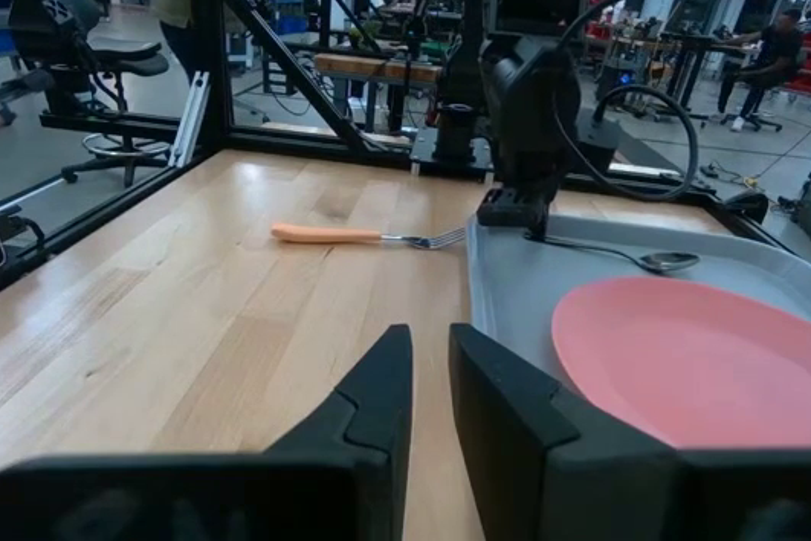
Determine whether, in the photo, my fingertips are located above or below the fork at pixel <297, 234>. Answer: below
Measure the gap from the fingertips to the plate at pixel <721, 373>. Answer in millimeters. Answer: 335mm
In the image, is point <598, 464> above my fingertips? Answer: no
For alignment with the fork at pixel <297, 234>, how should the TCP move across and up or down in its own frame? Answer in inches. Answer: 4.0in left and 3.3in down
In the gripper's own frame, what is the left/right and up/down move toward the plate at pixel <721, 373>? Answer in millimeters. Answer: 225mm right and 138mm down
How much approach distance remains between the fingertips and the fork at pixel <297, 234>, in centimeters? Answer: 36.3cm
